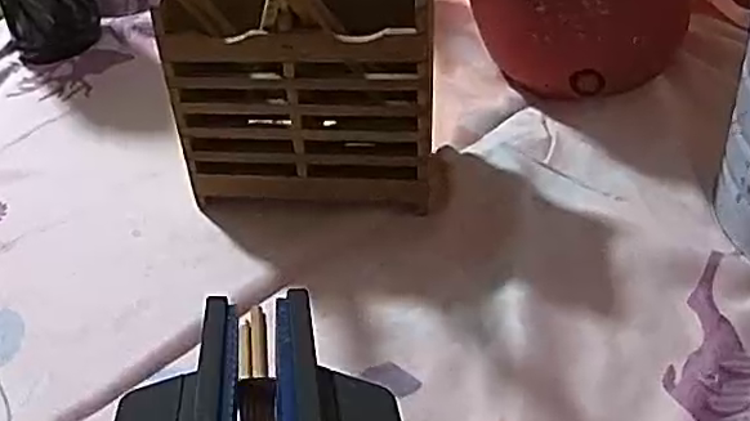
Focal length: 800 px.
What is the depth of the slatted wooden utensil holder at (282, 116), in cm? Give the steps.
Real span ≈ 14.5 cm
Edge pixels: (156, 33), (433, 27)
Span in the image = √((433 - 156)² + (33 - 27)²) = 277 px
Depth = focal length · real span / span in the image = 800 · 14.5 / 277 = 41.9 cm
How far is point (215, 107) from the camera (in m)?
0.44
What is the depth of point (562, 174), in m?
0.46
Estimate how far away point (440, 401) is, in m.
0.35
